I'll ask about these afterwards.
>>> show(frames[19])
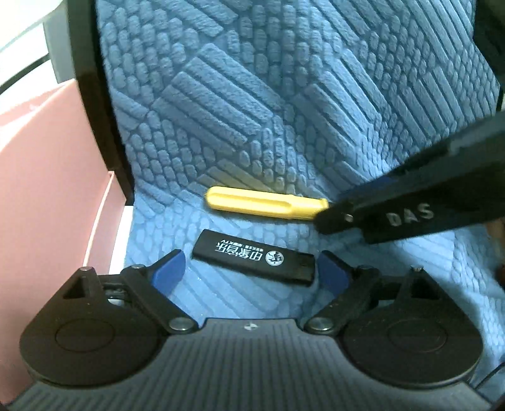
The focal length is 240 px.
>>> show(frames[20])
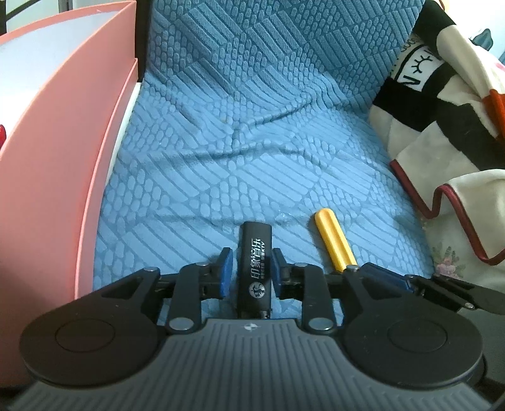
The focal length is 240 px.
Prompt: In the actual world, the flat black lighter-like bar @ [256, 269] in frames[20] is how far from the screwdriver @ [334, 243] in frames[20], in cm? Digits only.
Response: 8.0

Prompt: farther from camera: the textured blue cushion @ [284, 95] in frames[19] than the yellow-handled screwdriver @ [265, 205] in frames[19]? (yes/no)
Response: no

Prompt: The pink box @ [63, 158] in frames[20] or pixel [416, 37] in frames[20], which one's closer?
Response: pink box @ [63, 158] in frames[20]

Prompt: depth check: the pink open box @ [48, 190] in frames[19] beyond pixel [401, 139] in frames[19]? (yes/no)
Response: no

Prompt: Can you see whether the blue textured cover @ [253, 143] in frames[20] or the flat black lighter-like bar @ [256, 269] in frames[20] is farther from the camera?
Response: blue textured cover

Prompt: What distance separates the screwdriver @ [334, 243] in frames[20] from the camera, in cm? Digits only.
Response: 19.6

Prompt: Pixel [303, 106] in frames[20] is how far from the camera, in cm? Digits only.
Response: 31.4

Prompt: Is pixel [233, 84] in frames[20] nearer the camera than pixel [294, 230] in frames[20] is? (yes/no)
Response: no

